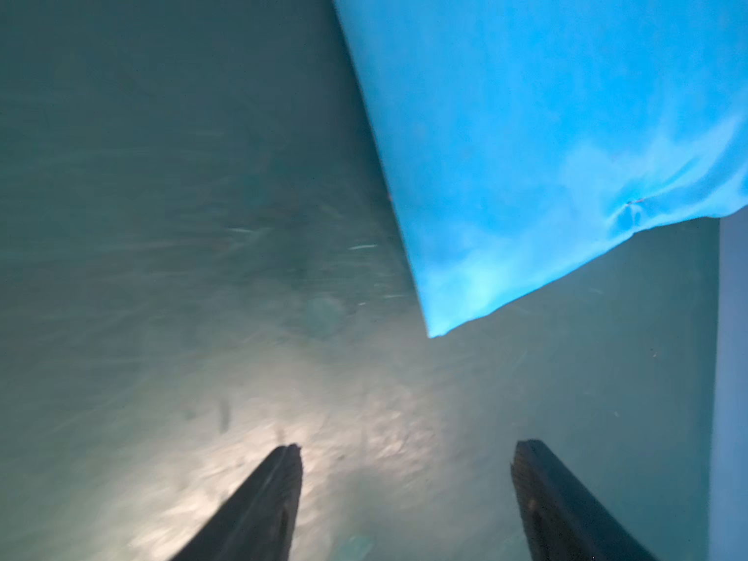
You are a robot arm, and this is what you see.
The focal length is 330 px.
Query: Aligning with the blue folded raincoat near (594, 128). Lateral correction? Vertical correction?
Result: Shift it 7.3cm to the right and 8.2cm up.
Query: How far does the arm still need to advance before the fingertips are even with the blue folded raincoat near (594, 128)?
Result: About 7.7cm.
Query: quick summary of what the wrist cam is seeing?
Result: A bright blue piece of fabric lies on a scuffed dark green surface, with two dark gripper fingers at the bottom edge and light glaring off the lower left.
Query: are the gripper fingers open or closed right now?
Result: They're open, with a clear gap between them.
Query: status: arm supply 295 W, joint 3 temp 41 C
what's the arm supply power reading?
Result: 295 W
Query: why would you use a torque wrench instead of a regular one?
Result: It lets you tighten a bolt to a set torque so you don't over- or under-tighten it.
